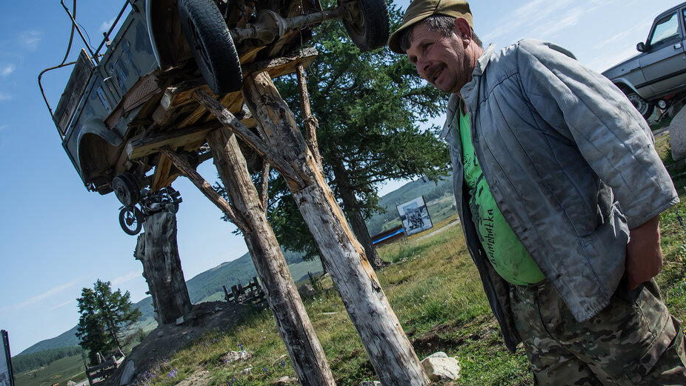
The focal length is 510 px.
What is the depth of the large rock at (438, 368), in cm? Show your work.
Opposite edges: (422, 367), (460, 367)
Physical size ≈ 38.3 cm
Size in the image = 460 - 422 = 38 px
Depth = focal length × physical size / size in the image = 510 × 38.3 / 38 = 514.0 cm
